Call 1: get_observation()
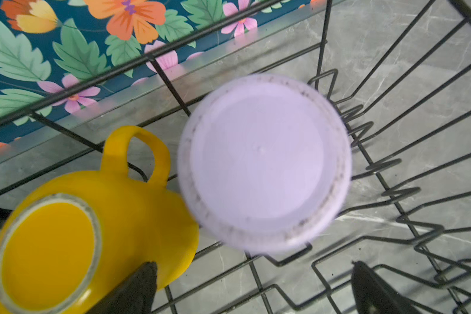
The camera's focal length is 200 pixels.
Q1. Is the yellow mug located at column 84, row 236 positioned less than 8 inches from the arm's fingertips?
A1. Yep.

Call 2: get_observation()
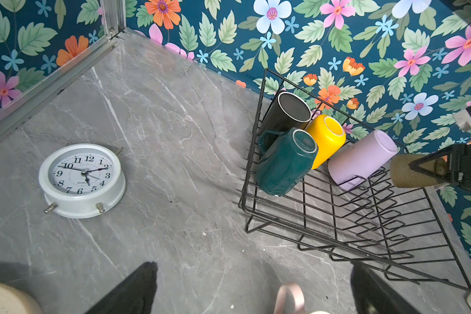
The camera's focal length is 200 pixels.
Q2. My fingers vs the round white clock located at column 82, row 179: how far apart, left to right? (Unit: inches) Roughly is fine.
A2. 9 inches left.

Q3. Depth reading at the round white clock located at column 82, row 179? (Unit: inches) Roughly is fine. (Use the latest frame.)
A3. 10 inches.

